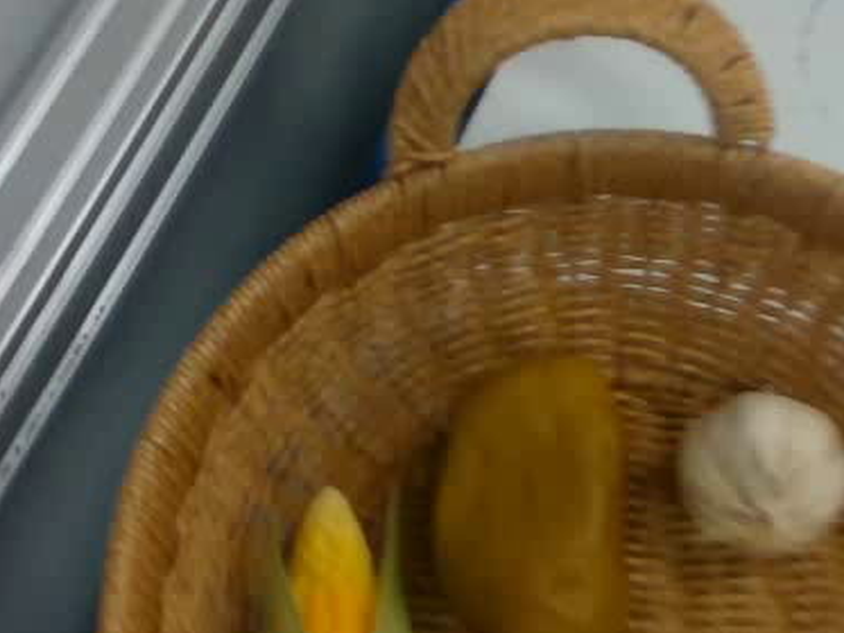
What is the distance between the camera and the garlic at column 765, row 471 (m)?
0.377 meters
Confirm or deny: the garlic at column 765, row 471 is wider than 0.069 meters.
No
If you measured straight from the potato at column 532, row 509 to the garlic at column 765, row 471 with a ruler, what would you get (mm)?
65 millimeters
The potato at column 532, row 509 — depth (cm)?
37.1 centimeters
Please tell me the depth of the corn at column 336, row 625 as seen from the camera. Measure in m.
0.375 meters
